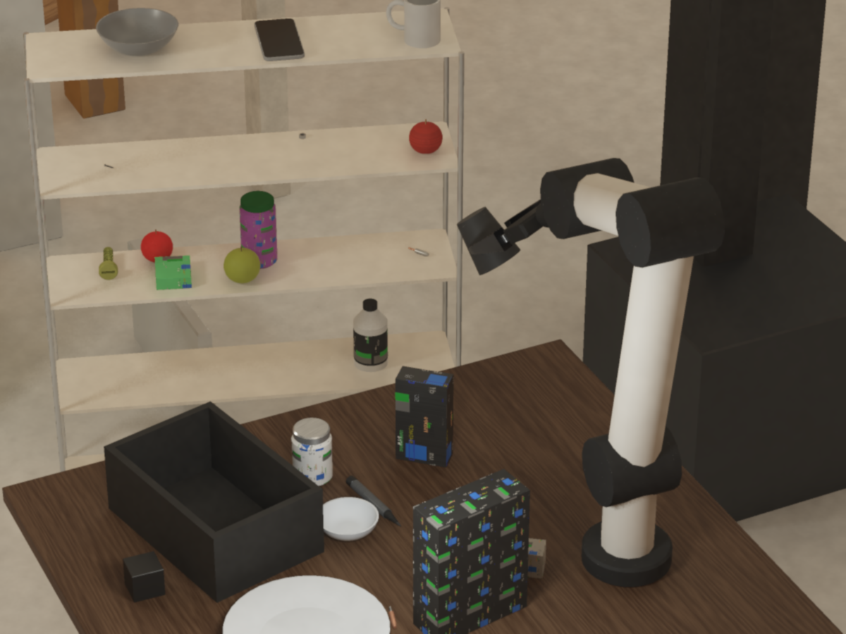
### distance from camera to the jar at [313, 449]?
roughly 13.3 feet

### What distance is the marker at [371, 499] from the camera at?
roughly 13.2 feet

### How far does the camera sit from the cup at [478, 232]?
roughly 13.6 feet

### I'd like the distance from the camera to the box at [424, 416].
roughly 13.4 feet

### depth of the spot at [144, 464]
roughly 13.2 feet

